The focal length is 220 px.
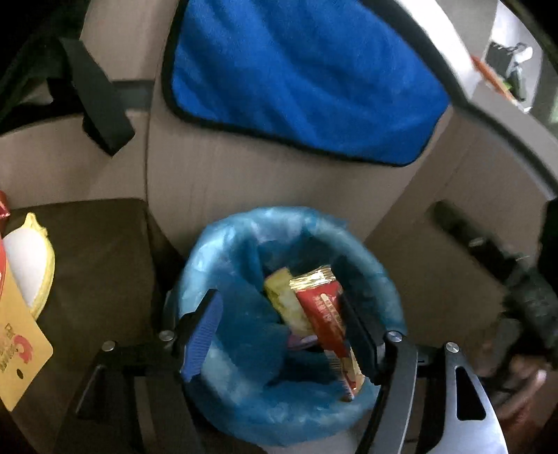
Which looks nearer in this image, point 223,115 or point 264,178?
point 223,115

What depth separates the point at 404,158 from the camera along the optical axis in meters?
0.272

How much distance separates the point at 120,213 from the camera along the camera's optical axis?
0.547 feet

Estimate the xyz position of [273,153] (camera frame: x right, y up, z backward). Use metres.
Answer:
(-0.006, 0.085, -0.211)

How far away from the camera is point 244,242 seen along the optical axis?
0.695ft

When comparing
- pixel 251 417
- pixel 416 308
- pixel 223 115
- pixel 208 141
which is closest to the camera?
pixel 251 417

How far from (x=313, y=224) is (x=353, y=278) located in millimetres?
84

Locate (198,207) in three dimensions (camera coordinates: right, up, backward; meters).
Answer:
(-0.090, 0.032, -0.226)

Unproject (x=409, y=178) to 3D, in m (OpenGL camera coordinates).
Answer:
(0.244, 0.108, -0.337)

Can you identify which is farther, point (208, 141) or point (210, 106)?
point (208, 141)

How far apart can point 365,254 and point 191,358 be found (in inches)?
9.21

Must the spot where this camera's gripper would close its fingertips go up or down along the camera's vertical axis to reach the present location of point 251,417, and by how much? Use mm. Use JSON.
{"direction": "down", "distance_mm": 84}

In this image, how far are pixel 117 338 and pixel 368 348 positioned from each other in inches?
5.95

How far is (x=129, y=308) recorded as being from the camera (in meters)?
0.122

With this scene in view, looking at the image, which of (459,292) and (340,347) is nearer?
(340,347)

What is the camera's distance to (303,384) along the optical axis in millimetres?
135

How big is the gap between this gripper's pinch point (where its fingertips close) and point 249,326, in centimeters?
6.3

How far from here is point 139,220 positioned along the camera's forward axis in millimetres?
175

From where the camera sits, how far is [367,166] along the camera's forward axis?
27.4 cm

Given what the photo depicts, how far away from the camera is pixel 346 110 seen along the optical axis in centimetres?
18.2

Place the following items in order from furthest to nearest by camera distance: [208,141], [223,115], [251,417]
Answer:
[208,141]
[223,115]
[251,417]

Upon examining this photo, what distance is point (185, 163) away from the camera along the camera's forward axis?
182 millimetres

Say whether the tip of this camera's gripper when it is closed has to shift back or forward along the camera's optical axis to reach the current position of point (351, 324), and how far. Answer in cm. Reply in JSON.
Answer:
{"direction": "back", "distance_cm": 4.0}

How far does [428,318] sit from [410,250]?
140 mm

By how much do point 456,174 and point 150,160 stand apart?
433 mm

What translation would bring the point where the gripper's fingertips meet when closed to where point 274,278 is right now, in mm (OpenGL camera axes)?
(-6, -20, -144)

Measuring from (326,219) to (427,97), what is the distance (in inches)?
8.93
